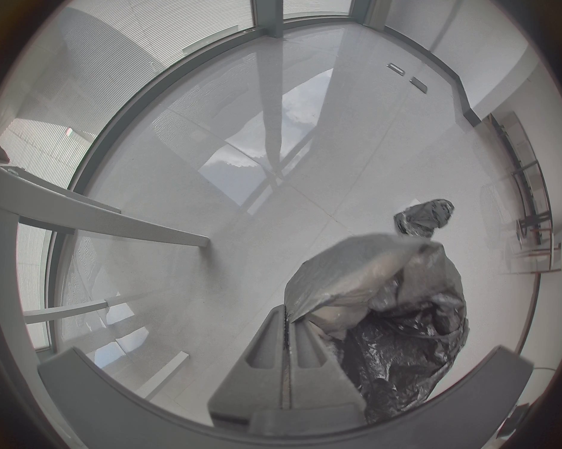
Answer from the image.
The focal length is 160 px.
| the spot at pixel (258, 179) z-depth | 15.3 inches. |
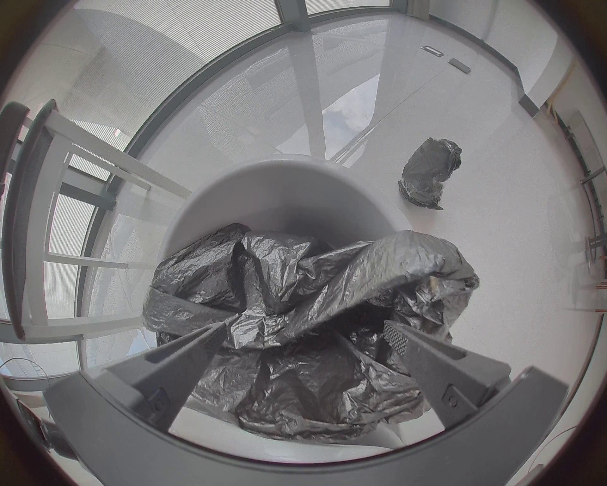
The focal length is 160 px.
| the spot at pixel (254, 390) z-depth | 4.5 inches. |
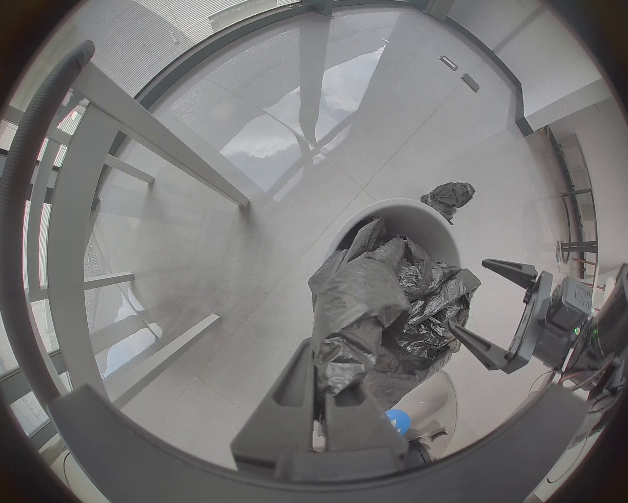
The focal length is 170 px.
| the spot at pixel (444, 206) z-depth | 13.5 inches. |
